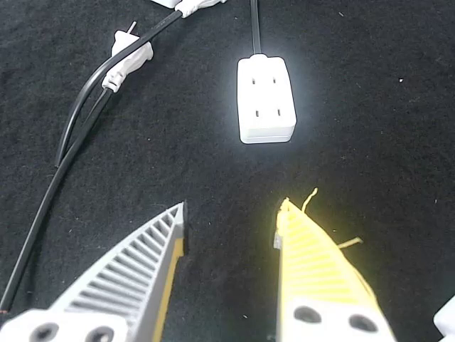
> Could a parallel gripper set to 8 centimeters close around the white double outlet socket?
Yes
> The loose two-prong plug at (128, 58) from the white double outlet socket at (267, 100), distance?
Roughly 8.8 centimeters
